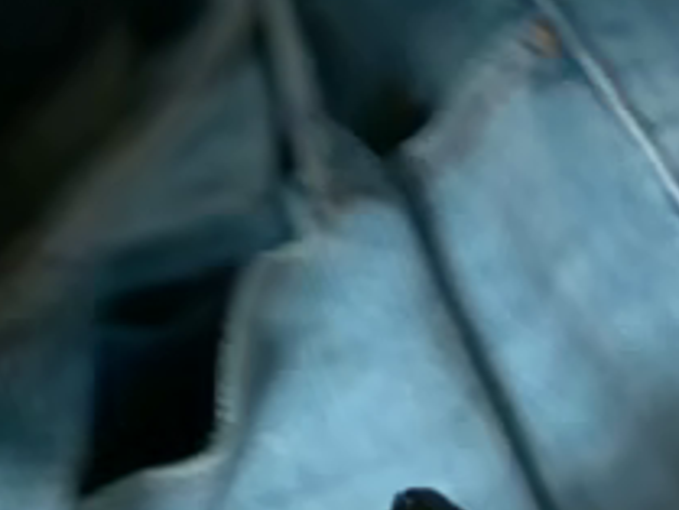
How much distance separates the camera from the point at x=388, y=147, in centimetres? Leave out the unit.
22.1
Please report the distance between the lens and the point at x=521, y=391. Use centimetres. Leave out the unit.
25.9
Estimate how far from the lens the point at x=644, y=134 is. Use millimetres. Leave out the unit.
233
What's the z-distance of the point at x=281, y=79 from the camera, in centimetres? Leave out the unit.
20.0
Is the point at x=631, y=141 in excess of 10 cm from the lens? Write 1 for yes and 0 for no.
1
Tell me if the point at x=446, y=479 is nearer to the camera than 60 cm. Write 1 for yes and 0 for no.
1
